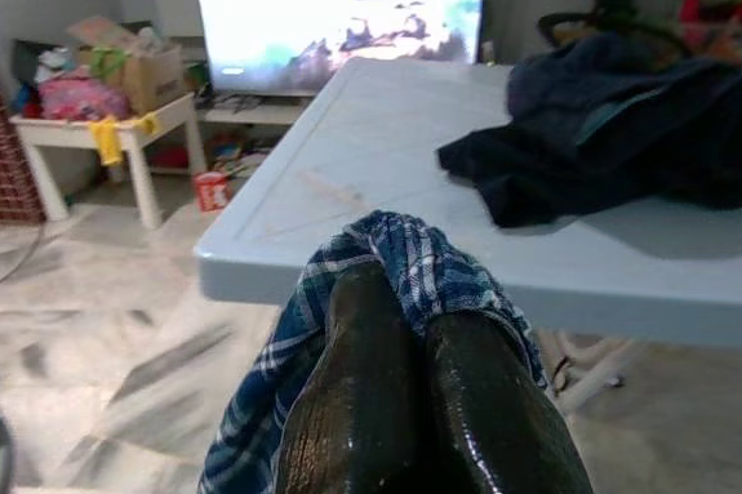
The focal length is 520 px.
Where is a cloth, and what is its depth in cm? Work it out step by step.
Pixel: (605, 132)
Edges: (600, 36), (615, 205)
Size in pixels = √((615 − 600)² + (205 − 36)²) = 170 px
Physical size ≈ 14.9 cm
Distance from the camera = focal length × physical size ÷ size in pixels = 520 × 14.9 ÷ 170 = 45.6 cm
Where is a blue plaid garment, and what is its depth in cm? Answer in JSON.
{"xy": [436, 280], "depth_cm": 7.5}
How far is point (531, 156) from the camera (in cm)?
45.2
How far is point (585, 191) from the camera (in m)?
0.46
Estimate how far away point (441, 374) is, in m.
0.06
